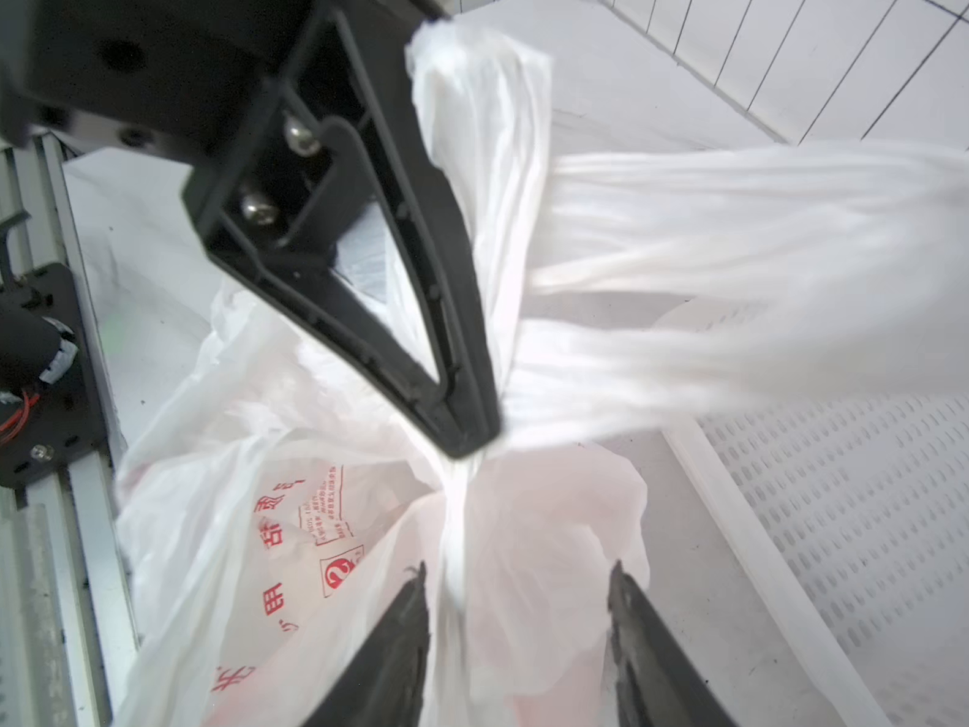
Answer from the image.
the bag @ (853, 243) less than 6cm from the end effector fingertips
(yes/no)

no

